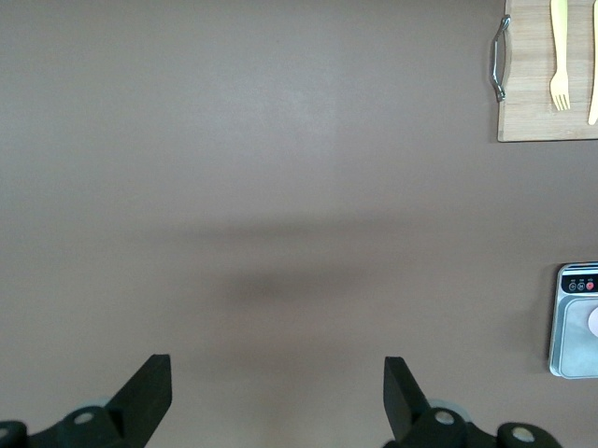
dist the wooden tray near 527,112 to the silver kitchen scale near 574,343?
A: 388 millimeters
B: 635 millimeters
A
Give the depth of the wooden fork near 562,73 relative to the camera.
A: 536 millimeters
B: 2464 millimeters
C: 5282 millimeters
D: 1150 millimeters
A
